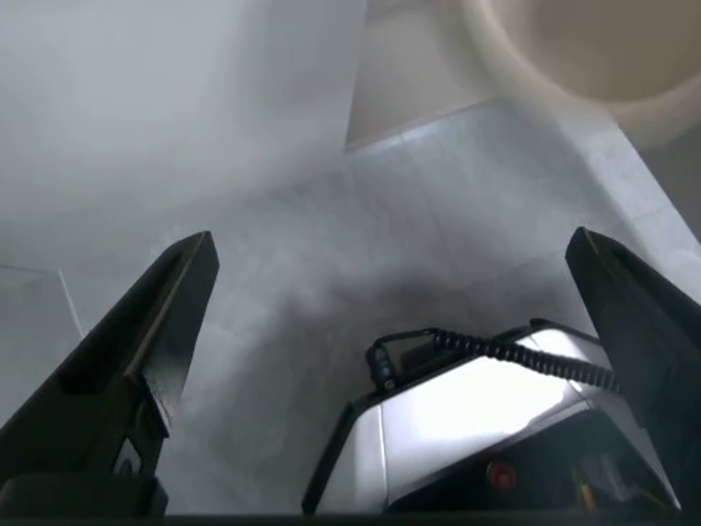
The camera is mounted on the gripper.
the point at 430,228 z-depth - 71.9cm.
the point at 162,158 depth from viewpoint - 39.2cm.
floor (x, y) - 330,219
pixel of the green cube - Green cube not found.
